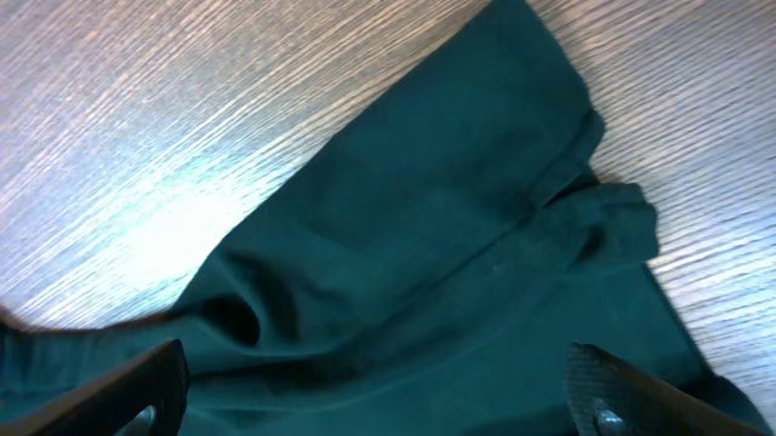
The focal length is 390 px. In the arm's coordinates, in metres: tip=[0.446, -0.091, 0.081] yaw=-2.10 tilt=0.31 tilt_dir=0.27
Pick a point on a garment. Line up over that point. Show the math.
Garment: at (383, 309)
Going straight down, the gripper lands at: (429, 252)
Gap right in the image ≈ -0.021 m
Gap up in the image ≈ -0.031 m
Image right, in the arm's axes = (cos(yaw), sin(yaw)) = (cos(-2.10), sin(-2.10)) = (-0.505, -0.863)
Image up, in the arm's axes = (-sin(yaw), cos(yaw)) = (0.863, -0.505)
Move = gap right · image right + gap up · image up = -0.021 · (-0.505, -0.863) + (-0.031) · (0.863, -0.505) = (-0.016, 0.034) m
Target = tip + move = (0.446, -0.091) + (-0.016, 0.034) = (0.430, -0.057) m
Length of the move = √((-0.016)² + 0.034²) = 0.038 m
Lined up already (within 0.02 m)? 0.038 ≥ 0.02, so no
